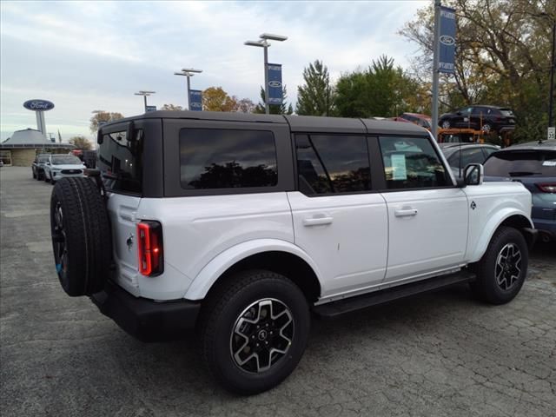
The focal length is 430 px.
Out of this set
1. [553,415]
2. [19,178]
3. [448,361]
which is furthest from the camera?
[19,178]

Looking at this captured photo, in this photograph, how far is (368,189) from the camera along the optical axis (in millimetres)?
3557

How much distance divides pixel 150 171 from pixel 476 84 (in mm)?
32827

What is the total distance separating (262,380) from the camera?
2934 millimetres

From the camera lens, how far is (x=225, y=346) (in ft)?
9.01

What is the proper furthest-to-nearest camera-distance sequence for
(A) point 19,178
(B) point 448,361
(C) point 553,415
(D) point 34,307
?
(A) point 19,178, (D) point 34,307, (B) point 448,361, (C) point 553,415

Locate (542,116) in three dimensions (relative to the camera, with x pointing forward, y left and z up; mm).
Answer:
(24375, -15068, 5221)

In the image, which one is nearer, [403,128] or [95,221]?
[95,221]

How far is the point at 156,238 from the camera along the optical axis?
2543mm

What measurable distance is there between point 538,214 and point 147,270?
5.59 meters

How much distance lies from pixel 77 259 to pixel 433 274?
3067 mm

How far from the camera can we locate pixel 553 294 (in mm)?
4949

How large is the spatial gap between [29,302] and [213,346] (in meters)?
3.26

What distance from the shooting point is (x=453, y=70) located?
11062 millimetres

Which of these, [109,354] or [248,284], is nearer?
[248,284]

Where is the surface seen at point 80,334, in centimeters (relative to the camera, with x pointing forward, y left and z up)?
(399, 184, -118)

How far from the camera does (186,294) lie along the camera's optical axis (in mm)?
2676

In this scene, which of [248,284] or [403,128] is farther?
[403,128]

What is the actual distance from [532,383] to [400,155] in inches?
79.8

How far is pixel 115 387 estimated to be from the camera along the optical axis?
3.08 metres

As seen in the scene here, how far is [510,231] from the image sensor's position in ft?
14.8

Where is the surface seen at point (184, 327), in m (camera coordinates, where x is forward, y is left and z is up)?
(2.65, 0.58, -0.74)

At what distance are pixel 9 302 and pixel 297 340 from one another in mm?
3682
